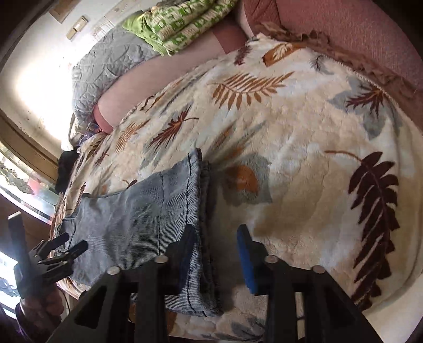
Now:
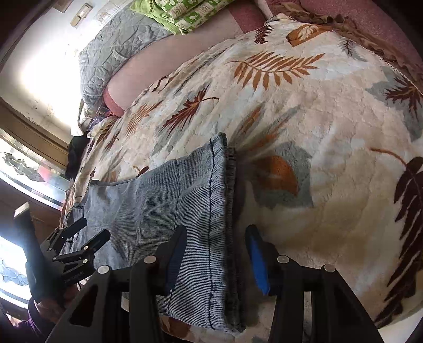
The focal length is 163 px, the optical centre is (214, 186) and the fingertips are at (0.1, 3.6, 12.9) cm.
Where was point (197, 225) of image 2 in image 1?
[177, 223]
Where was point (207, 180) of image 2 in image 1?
[184, 186]
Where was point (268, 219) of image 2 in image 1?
[235, 214]
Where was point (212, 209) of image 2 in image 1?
[188, 208]
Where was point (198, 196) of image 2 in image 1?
[178, 199]
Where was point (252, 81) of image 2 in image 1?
[228, 101]
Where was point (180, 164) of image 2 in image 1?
[164, 175]
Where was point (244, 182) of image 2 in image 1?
[216, 187]
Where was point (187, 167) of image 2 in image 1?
[169, 178]
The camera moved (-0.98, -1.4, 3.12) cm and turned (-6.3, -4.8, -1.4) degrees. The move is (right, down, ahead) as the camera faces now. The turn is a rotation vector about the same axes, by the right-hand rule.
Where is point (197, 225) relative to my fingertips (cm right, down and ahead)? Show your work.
Match in image 1: (177, 223)
Lens distortion: small
Corrected for the turn = (177, 223) rotated by (6.3, 4.8, 1.4) degrees = (191, 203)
Disparity in y = 203 − 225 = -22 px
Pixels from centre = 203 − 186 = 17 px
Depth = (focal length × move down − pixels from centre × move ahead) ÷ disparity = (163 × (-1.4) − 17 × 3.12) ÷ (-22) = (-228.2 − 53.04) ÷ (-22) = -281.24 ÷ (-22) = 12.8 cm
Right of the camera ≈ -1.4 cm
Down from the camera ≈ 3.2 cm
From the fingertips = (right, down, depth) − fingertips = (-1.4, 3.2, 12.8) − (0.1, 3.6, 12.9) = (-1.5, -0.4, -0.1) cm
Is that point where the fingertips would close? yes
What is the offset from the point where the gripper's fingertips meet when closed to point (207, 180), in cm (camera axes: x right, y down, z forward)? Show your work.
Match in image 1: (184, 186)
Lens distortion: small
Corrected for the turn = (184, 186) rotated by (6.3, 4.8, 1.4) degrees = (198, 168)
Disparity in y = 168 − 180 = -12 px
Pixels from centre = 168 − 186 = -18 px
Depth = (focal length × move down − pixels from centre × move ahead) ÷ disparity = (163 × (-1.4) − (-18) × 3.12) ÷ (-12) = (-228.2 − (-56.16)) ÷ (-12) = -172.04 ÷ (-12) = 14.3 cm
Right of the camera = (x − centre x) × depth ÷ focal length = (207 − 214) × 14.3 ÷ 163 = -0.6 cm
Down from the camera = (y − centre y) × depth ÷ focal length = (180 − 186) × 14.3 ÷ 163 = -0.5 cm
From the fingertips = (right, down, depth) − fingertips = (-0.6, -0.5, 14.3) − (0.1, 3.6, 12.9) = (-0.7, -4.1, 1.4) cm
Is that point where the fingertips would close? no
